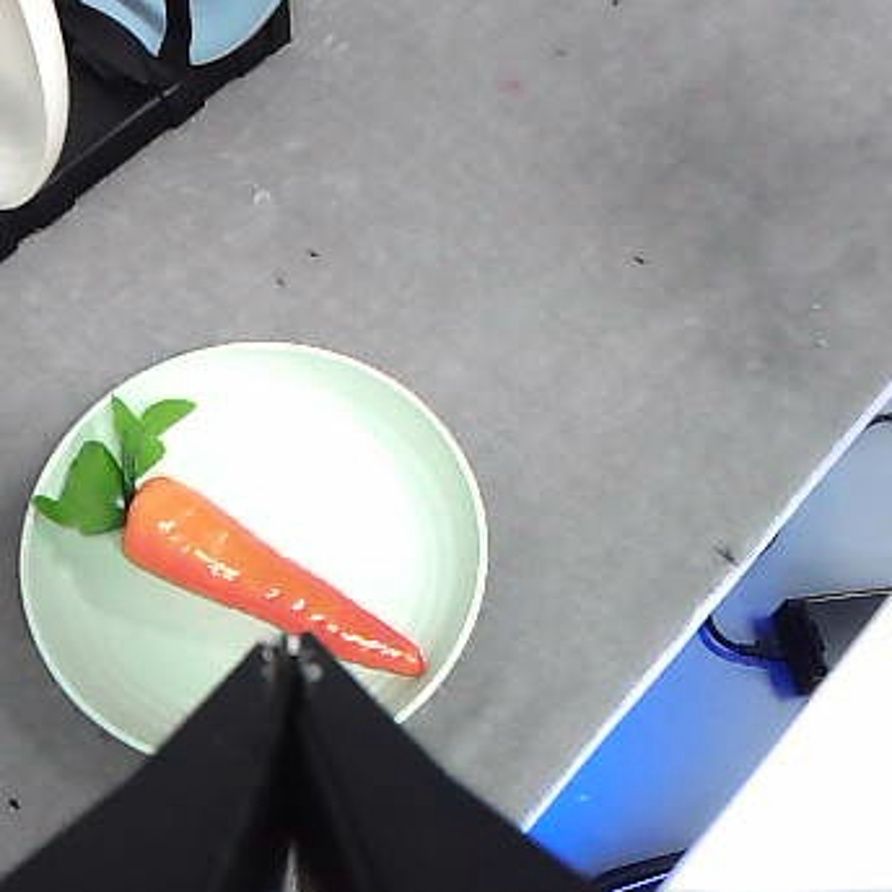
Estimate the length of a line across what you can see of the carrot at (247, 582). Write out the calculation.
Real size: about 12.5 cm
Opposite edges: (130, 504), (376, 668)
Size in pixels = sqrt((376 - 130)^2 + (668 - 504)^2) = 296 px
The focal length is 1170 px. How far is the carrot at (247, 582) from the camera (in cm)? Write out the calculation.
Distance = focal length * real size / size in pixels = 1170 * 12.5 / 296 = 49.4 cm
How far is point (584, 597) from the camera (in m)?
0.517
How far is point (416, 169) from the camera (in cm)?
64.0
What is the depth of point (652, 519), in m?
0.533
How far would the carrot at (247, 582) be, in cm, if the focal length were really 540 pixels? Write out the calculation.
Distance = focal length * real size / size in pixels = 540 * 12.5 / 296 = 22.8 cm
